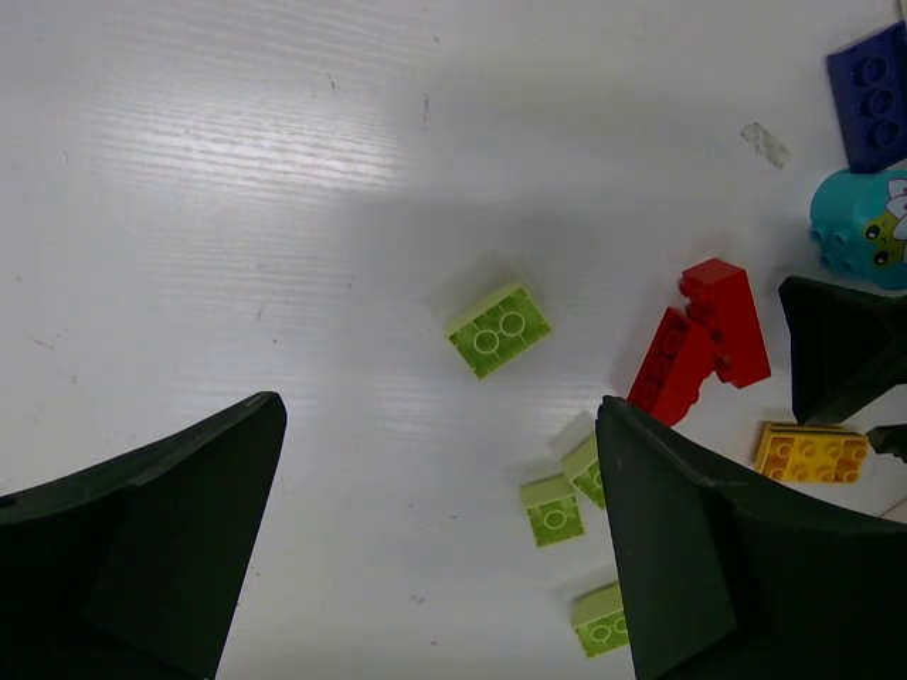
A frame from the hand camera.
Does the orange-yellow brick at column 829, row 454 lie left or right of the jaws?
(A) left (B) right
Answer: (B)
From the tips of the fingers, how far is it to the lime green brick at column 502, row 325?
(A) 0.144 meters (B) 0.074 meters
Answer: (A)
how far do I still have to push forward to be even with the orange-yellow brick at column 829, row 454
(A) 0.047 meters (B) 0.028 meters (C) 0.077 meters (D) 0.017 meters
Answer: (C)
